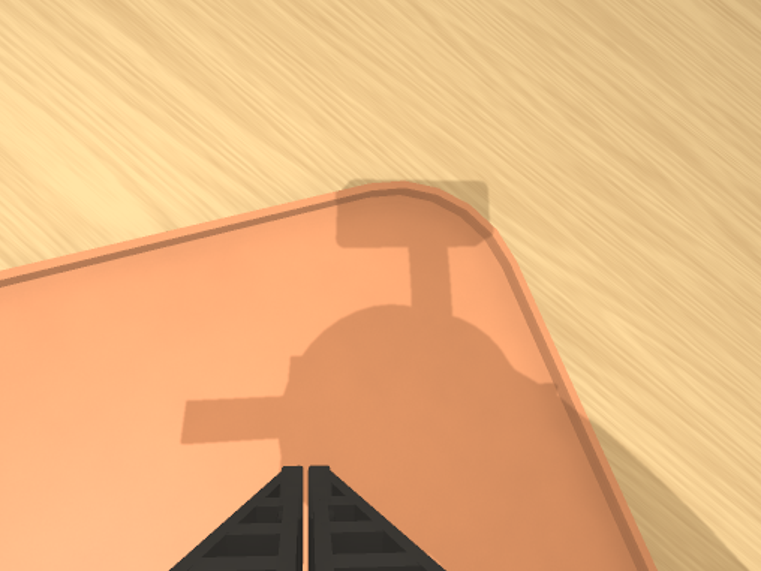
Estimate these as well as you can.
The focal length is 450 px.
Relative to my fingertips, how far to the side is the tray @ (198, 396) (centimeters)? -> 4.3 cm to the left
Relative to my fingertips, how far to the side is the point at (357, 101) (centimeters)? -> 2.7 cm to the right
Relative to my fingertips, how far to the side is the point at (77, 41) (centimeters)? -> 10.8 cm to the left
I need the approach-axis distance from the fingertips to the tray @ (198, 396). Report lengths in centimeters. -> Approximately 7.3 cm
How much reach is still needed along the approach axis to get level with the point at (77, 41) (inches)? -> Approximately 5.6 in
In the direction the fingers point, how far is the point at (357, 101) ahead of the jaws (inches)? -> Approximately 5.9 in
